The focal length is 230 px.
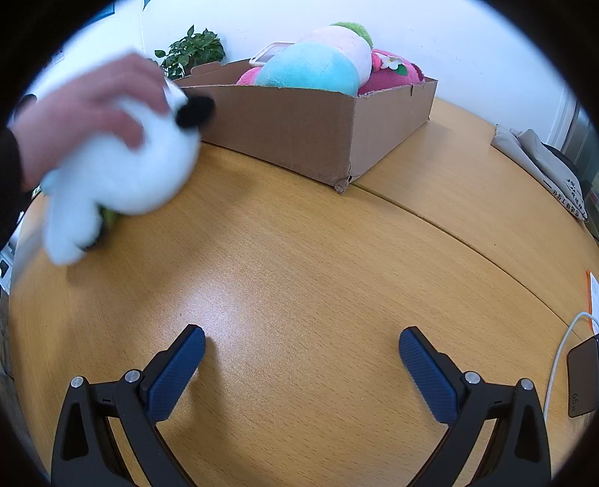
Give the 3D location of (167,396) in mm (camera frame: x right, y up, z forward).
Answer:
(-50, -51, 64)

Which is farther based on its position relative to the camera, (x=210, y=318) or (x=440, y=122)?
(x=440, y=122)

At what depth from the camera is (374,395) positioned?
96 millimetres

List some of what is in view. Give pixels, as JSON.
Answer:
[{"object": "teal-and-pale-pink plush", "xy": [311, 69]}]

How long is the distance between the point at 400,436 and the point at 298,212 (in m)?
0.159

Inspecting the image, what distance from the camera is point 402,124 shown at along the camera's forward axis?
21.5cm

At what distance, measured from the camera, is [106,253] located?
0.488ft

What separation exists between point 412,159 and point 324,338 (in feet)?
0.747

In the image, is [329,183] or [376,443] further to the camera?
[329,183]

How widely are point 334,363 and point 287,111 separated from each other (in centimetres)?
17.5

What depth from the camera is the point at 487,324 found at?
11.3cm

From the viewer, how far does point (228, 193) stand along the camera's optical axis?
7.31 inches

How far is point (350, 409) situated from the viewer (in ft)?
0.303

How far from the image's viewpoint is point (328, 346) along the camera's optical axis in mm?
112

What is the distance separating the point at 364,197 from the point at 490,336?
146 millimetres

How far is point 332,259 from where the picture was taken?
0.475 ft

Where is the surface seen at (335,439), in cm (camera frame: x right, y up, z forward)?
(1.6, -8.5, 8.4)

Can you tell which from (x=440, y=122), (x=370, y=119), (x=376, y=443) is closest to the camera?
(x=376, y=443)
